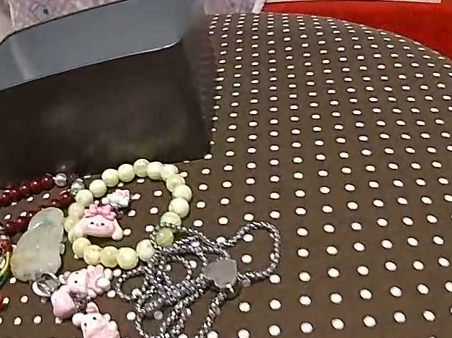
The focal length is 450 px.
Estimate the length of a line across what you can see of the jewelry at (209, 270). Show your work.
Real size ≈ 7.4 cm
Endpoints: (137, 328), (269, 224)
Apparent size = √((269 - 137)² + (328 - 224)²) = 168 px
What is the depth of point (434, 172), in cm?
20.8
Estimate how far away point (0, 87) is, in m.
0.20
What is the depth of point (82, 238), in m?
0.20
